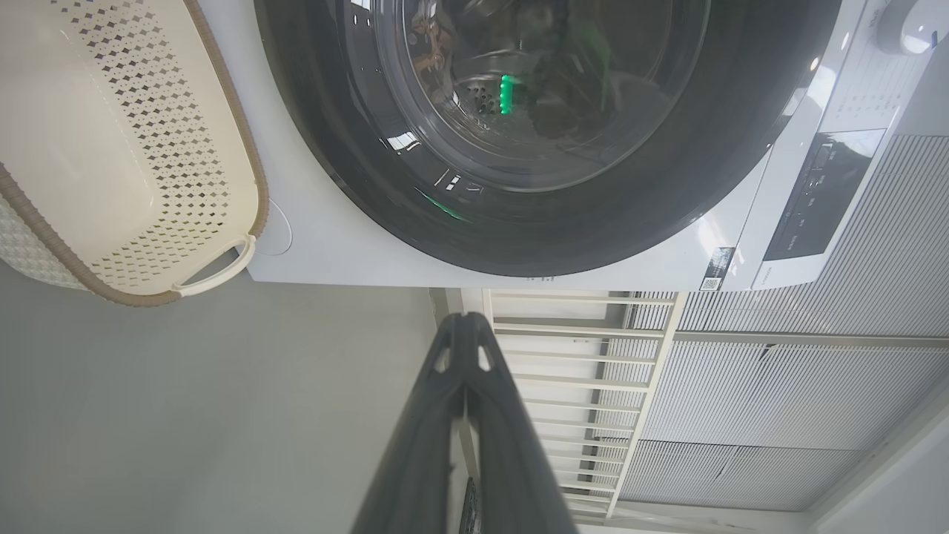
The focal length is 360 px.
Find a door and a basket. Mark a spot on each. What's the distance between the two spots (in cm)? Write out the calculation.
Door: at (593, 237), depth ≈ 37.7 cm
Basket: at (186, 149), depth ≈ 39.7 cm
Difference in the image plane ≈ 45.9 cm
Depth difference = 39.7 - 37.7 = 2.0 cm
Straight-line distance = √(difference in the image plane² + depth difference²) = √(45.9² + 2.0²) = 45.9 cm
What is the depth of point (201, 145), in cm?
39.4
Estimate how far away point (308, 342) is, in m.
0.717
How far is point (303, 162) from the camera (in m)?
0.413
